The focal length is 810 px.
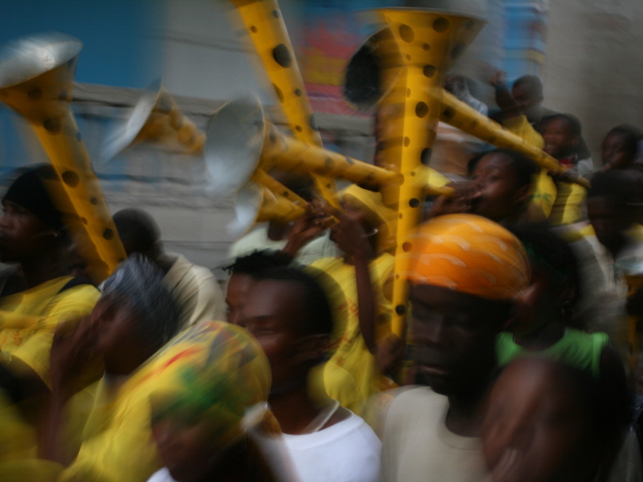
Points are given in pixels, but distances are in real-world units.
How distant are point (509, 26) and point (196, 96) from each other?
3252 mm

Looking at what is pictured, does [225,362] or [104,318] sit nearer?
[225,362]

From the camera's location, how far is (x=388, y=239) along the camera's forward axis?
11.1 feet

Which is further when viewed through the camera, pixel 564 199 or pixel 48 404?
pixel 564 199

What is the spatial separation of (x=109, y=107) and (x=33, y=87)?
9.56 feet

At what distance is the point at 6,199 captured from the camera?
3.28m

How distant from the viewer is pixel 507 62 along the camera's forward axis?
26.5ft

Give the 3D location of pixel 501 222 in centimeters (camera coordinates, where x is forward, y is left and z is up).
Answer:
(339, -75, 8)

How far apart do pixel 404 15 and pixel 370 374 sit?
133 cm

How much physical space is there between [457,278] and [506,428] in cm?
48

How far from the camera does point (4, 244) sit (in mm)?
3219

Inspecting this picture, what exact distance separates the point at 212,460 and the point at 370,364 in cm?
154

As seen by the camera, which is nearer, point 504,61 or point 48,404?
point 48,404

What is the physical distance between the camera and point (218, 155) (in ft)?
9.41

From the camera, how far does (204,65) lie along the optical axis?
23.3 feet

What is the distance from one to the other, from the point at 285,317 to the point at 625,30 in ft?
23.4

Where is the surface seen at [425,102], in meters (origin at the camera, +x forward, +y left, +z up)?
(2.97, -0.38, 0.51)

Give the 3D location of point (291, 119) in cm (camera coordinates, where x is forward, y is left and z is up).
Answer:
(314, 12, 47)

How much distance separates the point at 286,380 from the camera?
2211mm

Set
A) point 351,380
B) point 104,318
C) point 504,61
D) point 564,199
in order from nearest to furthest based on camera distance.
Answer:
point 104,318, point 351,380, point 564,199, point 504,61

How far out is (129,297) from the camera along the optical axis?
2426mm

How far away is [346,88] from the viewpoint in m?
3.48

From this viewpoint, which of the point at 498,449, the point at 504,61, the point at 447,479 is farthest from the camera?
the point at 504,61
